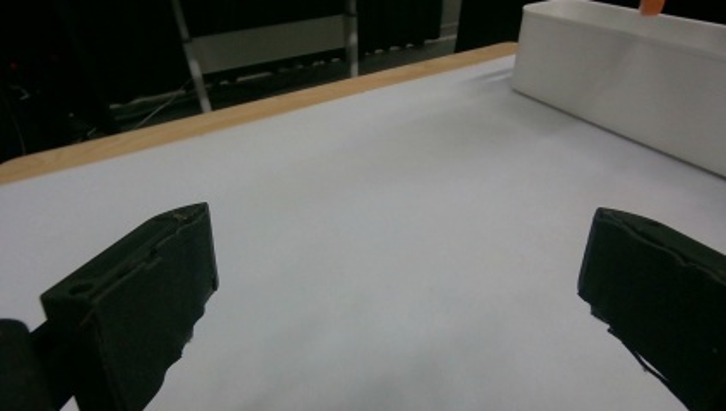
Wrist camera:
The camera sees pixel (197, 387) at a depth of 186mm.
The segment joining the white box at (625, 81) and pixel (197, 387) has a length of 428mm.
The camera is separated from pixel (408, 303) by 224mm.
The white box at (625, 81) appears at a camera distance of 351mm.
From the lens, pixel (456, 293) is about 230mm away.
Along the camera's viewing axis, pixel (644, 274) is 73mm out.
The distance between the lens and pixel (60, 196) is 308mm.
Pixel (697, 62) appears at a camera distance of 302mm.
